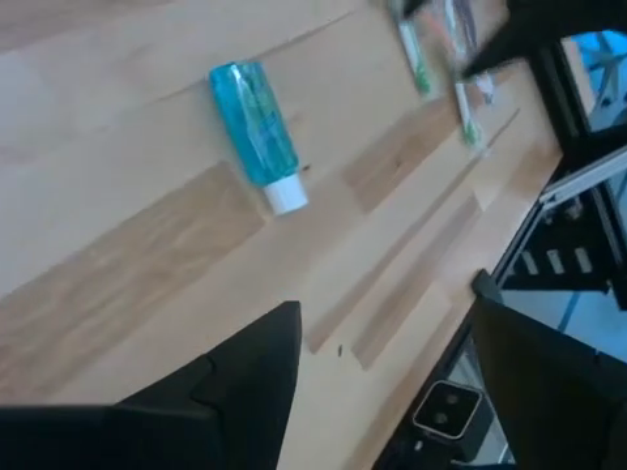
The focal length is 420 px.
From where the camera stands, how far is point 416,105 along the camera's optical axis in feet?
1.206

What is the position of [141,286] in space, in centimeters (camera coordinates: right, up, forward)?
(-8.6, -2.6, 22.2)

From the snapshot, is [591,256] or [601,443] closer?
[601,443]

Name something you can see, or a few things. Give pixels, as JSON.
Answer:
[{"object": "clear blue tube", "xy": [255, 131]}]

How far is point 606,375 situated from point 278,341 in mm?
56

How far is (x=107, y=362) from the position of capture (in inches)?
8.25

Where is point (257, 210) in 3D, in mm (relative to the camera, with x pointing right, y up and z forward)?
(-33, 15, 265)

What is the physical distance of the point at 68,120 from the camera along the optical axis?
0.693 ft

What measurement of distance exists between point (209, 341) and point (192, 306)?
0.072ft

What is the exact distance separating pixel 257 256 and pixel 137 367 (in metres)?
0.087

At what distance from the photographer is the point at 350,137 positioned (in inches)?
12.49

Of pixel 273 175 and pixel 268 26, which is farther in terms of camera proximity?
pixel 268 26

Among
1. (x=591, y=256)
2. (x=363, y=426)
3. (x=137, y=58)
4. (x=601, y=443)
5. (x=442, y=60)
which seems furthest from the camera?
(x=591, y=256)

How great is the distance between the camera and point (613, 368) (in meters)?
0.063

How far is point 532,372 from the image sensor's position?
2.95 inches

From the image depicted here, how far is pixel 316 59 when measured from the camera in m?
0.306

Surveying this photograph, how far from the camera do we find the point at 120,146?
0.733 ft

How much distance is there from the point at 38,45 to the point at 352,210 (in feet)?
0.654
